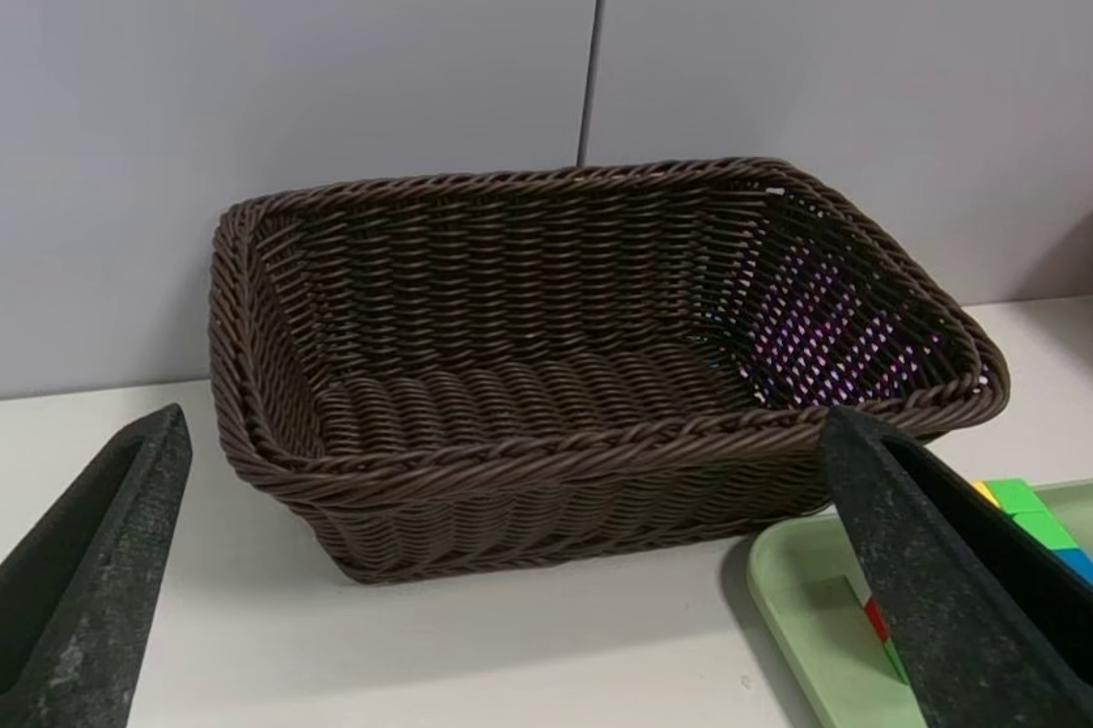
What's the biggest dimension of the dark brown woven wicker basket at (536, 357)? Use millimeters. 297 mm.
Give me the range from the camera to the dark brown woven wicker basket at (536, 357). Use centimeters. 46.6 cm.
